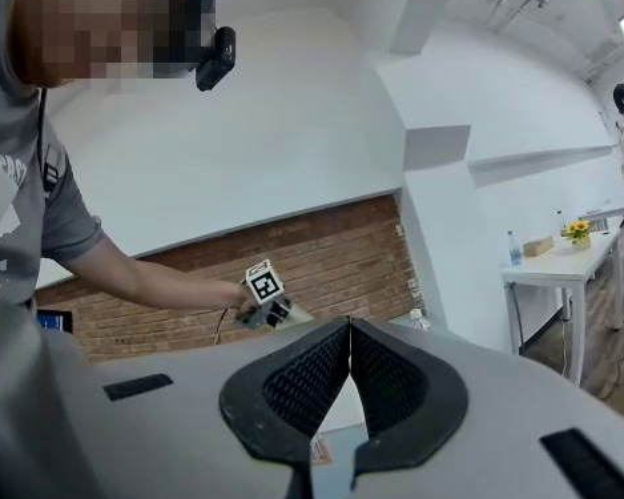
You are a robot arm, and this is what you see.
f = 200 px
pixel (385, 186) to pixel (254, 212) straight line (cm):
63
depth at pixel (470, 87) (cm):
87
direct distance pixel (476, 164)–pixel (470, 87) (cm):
63
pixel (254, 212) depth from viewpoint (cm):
92
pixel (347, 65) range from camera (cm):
91
